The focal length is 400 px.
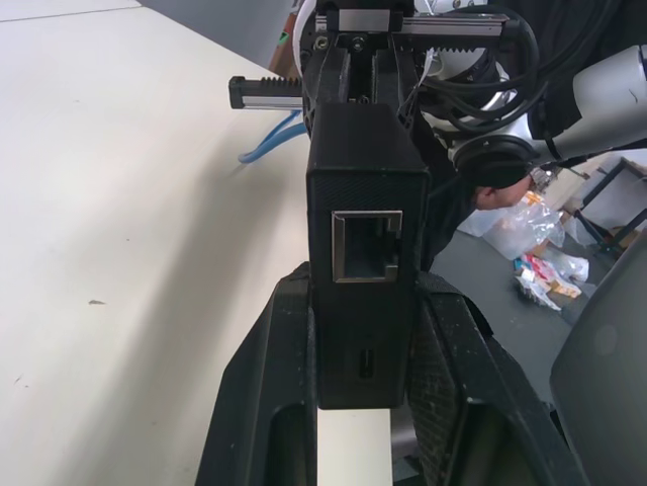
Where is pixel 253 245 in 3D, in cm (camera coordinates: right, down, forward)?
(-5.1, 0.1, 29.2)

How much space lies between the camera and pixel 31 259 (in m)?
0.201

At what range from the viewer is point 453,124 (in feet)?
1.033

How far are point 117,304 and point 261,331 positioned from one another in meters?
0.165

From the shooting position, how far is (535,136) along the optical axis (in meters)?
0.328

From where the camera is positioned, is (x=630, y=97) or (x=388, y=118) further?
(x=630, y=97)

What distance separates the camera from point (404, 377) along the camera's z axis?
0.266ft

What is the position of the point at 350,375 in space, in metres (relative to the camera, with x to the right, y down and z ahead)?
(0.006, 0.027, 0.083)

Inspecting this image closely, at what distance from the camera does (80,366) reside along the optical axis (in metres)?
0.176

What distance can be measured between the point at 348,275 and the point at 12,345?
17.0 cm

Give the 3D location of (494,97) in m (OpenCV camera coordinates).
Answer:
(0.129, -0.111, 0.298)

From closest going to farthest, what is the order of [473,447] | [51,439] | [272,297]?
[473,447]
[272,297]
[51,439]

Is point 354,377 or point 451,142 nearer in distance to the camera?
point 354,377

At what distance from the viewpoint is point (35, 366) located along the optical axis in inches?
6.59

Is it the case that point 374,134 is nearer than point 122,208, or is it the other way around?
point 374,134

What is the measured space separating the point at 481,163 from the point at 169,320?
273 millimetres

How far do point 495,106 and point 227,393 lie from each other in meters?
0.309

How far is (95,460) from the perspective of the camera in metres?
0.155

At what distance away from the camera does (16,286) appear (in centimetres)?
18.7

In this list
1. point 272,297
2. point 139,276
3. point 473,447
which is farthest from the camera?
point 139,276

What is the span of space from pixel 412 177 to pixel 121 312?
186mm

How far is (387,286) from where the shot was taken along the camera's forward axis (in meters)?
0.077
